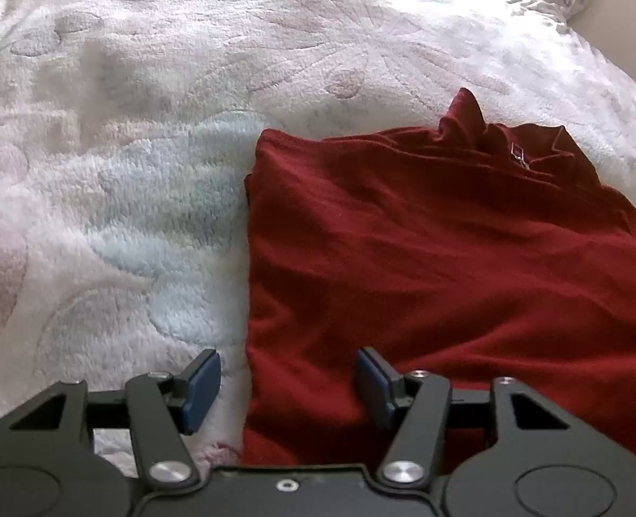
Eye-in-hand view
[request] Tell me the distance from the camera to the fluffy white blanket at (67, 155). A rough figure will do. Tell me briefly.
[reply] Depth: 0.22 m.
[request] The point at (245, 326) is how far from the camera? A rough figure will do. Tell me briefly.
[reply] Estimated at 0.17 m.
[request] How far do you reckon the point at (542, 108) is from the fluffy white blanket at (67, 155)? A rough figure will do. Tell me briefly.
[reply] Around 0.49 m, point to point.
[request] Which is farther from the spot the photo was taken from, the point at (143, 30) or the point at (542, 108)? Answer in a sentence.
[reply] I think the point at (542, 108).
